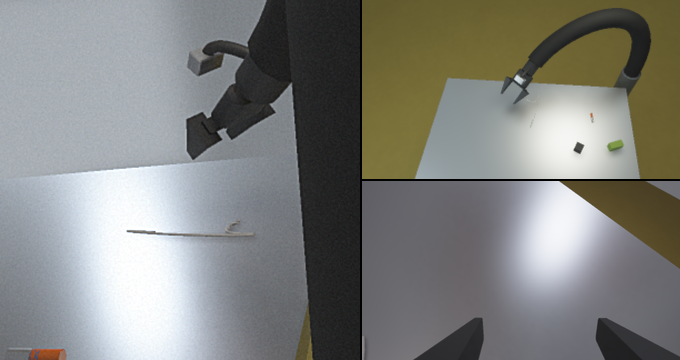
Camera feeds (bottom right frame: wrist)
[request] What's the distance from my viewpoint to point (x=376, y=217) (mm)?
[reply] 273 millimeters from the camera.
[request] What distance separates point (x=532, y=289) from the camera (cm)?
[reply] Looks like 23.5 centimeters.
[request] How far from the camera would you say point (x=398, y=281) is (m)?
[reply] About 0.211 meters.
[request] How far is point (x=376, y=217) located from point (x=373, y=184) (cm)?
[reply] The distance is about 10.1 centimeters.
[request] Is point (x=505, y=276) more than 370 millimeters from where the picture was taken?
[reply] No
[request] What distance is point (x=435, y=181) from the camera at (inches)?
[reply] Roughly 14.6 inches from the viewpoint.
